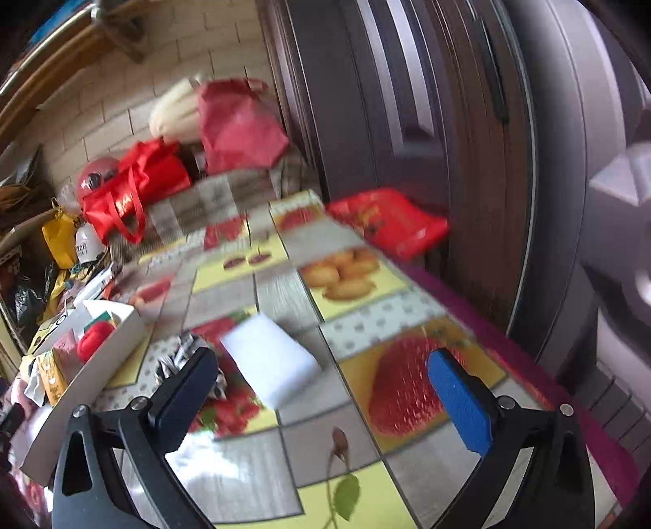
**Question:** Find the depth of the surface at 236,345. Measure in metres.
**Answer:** 0.203 meters

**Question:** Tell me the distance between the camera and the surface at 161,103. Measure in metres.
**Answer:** 0.570 meters

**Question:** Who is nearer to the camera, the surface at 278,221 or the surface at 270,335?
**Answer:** The surface at 270,335

